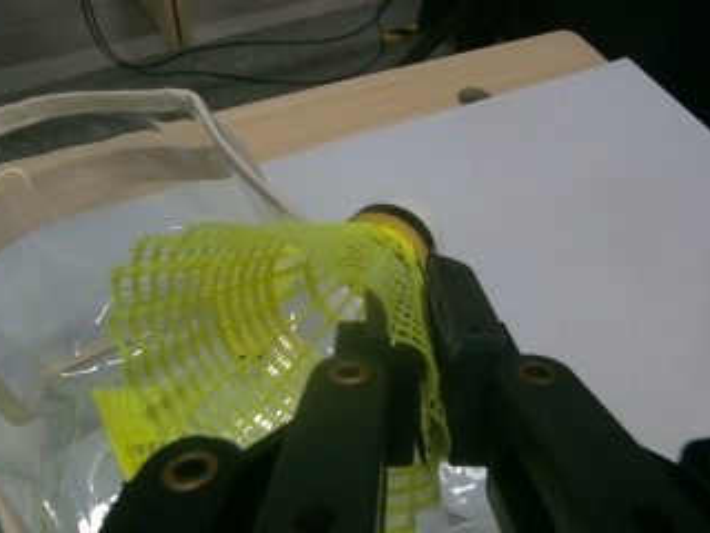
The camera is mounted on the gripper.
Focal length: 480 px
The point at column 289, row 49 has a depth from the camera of 160.4 cm.
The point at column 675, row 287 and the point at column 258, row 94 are 131.8 cm apart.
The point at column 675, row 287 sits 45.6 cm from the camera.
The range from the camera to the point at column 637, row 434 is 37.5 cm.
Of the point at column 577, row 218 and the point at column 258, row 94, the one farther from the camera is the point at column 258, row 94.
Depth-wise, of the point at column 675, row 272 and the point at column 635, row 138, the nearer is the point at column 675, row 272.
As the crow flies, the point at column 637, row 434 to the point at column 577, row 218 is 21.3 cm.
